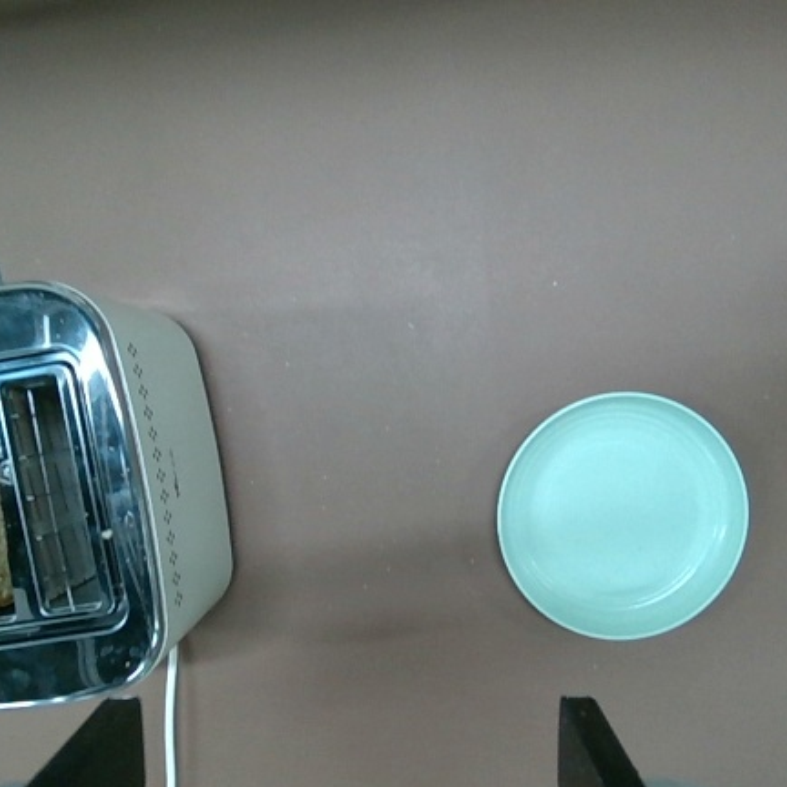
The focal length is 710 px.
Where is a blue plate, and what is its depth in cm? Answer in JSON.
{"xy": [623, 492], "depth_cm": 57.4}
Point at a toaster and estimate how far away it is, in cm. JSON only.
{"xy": [82, 390], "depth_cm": 40.4}
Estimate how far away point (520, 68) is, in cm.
55.6
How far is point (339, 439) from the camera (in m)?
0.583
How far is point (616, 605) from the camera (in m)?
0.578
